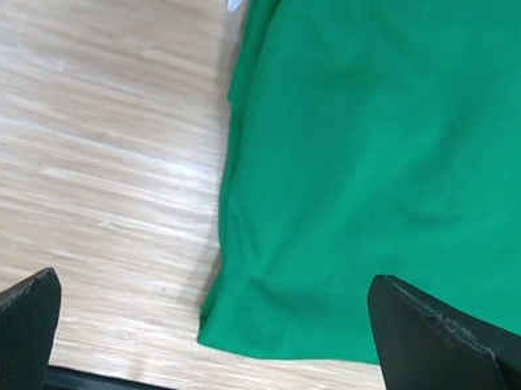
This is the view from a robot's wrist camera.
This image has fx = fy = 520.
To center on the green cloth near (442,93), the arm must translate right.
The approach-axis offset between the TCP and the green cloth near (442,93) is 11.5 centimeters.
